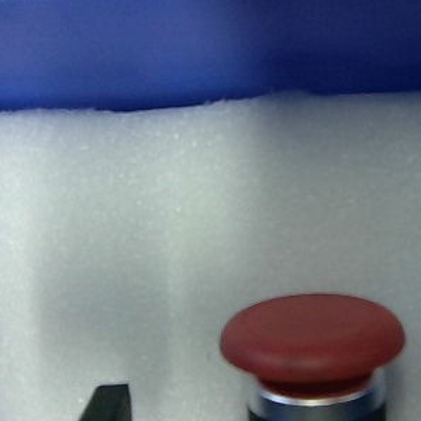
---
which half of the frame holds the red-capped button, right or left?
right
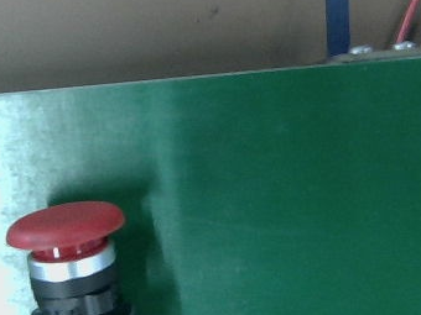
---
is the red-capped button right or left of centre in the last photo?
left
